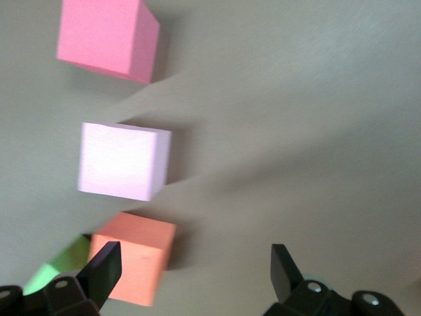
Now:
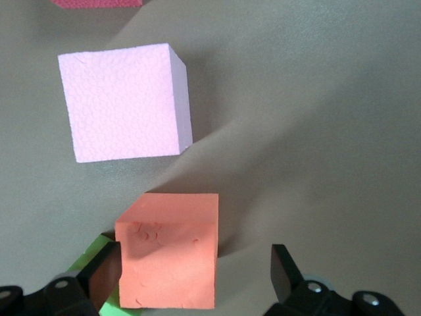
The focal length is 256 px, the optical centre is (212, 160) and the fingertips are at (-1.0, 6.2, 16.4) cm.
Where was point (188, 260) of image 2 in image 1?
[138, 270]
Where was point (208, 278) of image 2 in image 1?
[150, 285]
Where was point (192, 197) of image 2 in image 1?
[154, 223]
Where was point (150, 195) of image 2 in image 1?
[124, 214]
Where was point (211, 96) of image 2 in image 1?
[185, 155]
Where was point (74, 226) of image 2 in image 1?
[62, 223]
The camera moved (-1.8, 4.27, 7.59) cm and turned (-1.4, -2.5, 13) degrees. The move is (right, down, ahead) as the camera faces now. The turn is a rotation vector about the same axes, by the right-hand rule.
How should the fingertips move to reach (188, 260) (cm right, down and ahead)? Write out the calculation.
Same point in image 1: (138, 270)
Lens distortion: small
Corrected for the turn = (138, 270) rotated by (1.4, 2.5, -13) degrees = (176, 274)
Parallax in y = 274 − 260 = 14 px
Pixels from centre = 274 − 160 = 114 px
Depth = (focal length × move down − pixels from centre × move ahead) ÷ parallax = (256 × 4.27 − 114 × 7.59) ÷ 14 = (1093.12 − 865.26) ÷ 14 = 227.86 ÷ 14 = 16.3 cm
Right of the camera = (x − centre x) × depth ÷ focal length = (188 − 212) × 16.3 ÷ 256 = -1.5 cm
Down from the camera = (y − centre y) × depth ÷ focal length = (260 − 160) × 16.3 ÷ 256 = 6.4 cm
Offset = (right, down, depth) − fingertips = (-1.5, 6.4, 16.3) − (-1.0, 6.2, 16.4) = (-0.5, 0.2, -0.1) cm
Between the fingers? yes
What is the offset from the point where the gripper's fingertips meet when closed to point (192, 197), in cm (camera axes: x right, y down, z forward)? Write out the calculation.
Same point in image 1: (154, 223)
Lens distortion: small
Corrected for the turn = (154, 223) rotated by (1.4, 2.5, -13) degrees = (181, 226)
Parallax in y = 226 − 197 = 29 px
Pixels from centre = 226 − 160 = 66 px
Depth = (focal length × move down − pixels from centre × move ahead) ÷ parallax = (256 × 4.27 − 66 × 7.59) ÷ 29 = (1093.12 − 500.94) ÷ 29 = 592.18 ÷ 29 = 20.4 cm
Right of the camera = (x − centre x) × depth ÷ focal length = (192 − 212) × 20.4 ÷ 256 = -1.6 cm
Down from the camera = (y − centre y) × depth ÷ focal length = (197 − 160) × 20.4 ÷ 256 = 2.9 cm
Offset = (right, down, depth) − fingertips = (-1.6, 2.9, 20.4) − (-1.0, 6.2, 16.4) = (-0.6, -3.3, 4.0) cm
Between the fingers? no
